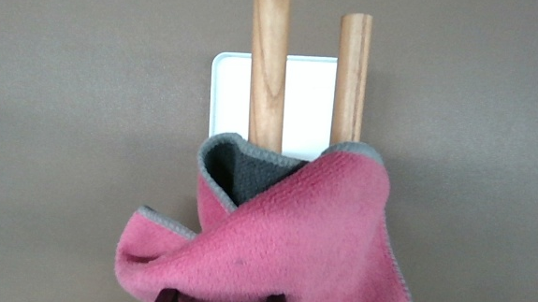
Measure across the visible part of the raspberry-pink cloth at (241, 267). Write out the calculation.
Physical size ≈ 12.4 cm
Endpoints: (142, 300), (385, 220)
Size in the image = √((385 − 142)² + (300 − 220)²) = 256 px
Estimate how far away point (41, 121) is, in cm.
28.1
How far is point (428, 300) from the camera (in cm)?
30.1
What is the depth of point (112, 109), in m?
0.28
